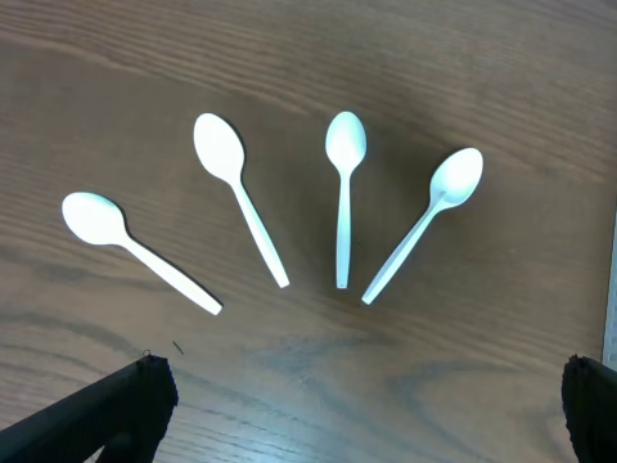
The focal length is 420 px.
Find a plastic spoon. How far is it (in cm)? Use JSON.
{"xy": [219, 145], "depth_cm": 36.4}
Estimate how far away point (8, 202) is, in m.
0.350
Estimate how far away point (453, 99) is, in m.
0.410
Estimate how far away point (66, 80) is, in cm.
38.6
